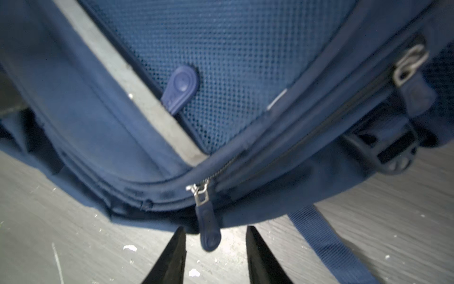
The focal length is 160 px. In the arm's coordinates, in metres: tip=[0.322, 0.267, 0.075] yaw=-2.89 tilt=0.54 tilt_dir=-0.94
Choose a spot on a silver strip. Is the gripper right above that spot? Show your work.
Silver strip: at (163, 121)
Where the gripper would land: (221, 233)
Offset right in the picture: about -0.022 m
Offset up in the picture: about 0.059 m
Picture right, in the arm's axes = (cos(yaw), sin(yaw)) = (cos(-2.89), sin(-2.89)) = (-0.969, -0.249)
Picture up, in the arm's axes = (-sin(yaw), cos(yaw)) = (0.249, -0.969)
Move = offset right * picture right + offset up * picture up = -0.022 * (-0.969, -0.249) + 0.059 * (0.249, -0.969) = (0.036, -0.052) m
Goal = tip + move = (0.322, 0.267) + (0.036, -0.052) = (0.358, 0.215) m
Distance to move = sqrt(0.036^2 + (-0.052)^2) = 0.063 m
Lined up (within 0.02 m)? 0.063 >= 0.02, so no
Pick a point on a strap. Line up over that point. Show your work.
Strap: at (350, 272)
Where the gripper would land: (221, 233)
Offset right in the picture: about 0.097 m
Offset up in the picture: about -0.048 m
Picture right, in the arm's axes = (cos(yaw), sin(yaw)) = (cos(-2.89), sin(-2.89)) = (-0.969, -0.249)
Picture up, in the arm's axes = (-sin(yaw), cos(yaw)) = (0.249, -0.969)
Move = offset right * picture right + offset up * picture up = 0.097 * (-0.969, -0.249) + (-0.048) * (0.249, -0.969) = (-0.106, 0.022) m
Goal = tip + move = (0.322, 0.267) + (-0.106, 0.022) = (0.216, 0.289) m
Distance to move = sqrt((-0.106)^2 + 0.022^2) = 0.108 m
Lined up before the move (within 0.02 m)? 0.108 >= 0.02, so no
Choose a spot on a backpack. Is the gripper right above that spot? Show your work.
Backpack: at (201, 115)
Where the gripper would land: (221, 233)
Offset right in the picture: about -0.005 m
Offset up in the picture: about 0.061 m
Picture right, in the arm's axes = (cos(yaw), sin(yaw)) = (cos(-2.89), sin(-2.89)) = (-0.969, -0.249)
Picture up, in the arm's axes = (-sin(yaw), cos(yaw)) = (0.249, -0.969)
Move = offset right * picture right + offset up * picture up = -0.005 * (-0.969, -0.249) + 0.061 * (0.249, -0.969) = (0.020, -0.058) m
Goal = tip + move = (0.322, 0.267) + (0.020, -0.058) = (0.342, 0.209) m
Distance to move = sqrt(0.020^2 + (-0.058)^2) = 0.061 m
Lined up (within 0.02 m)? 0.061 >= 0.02, so no
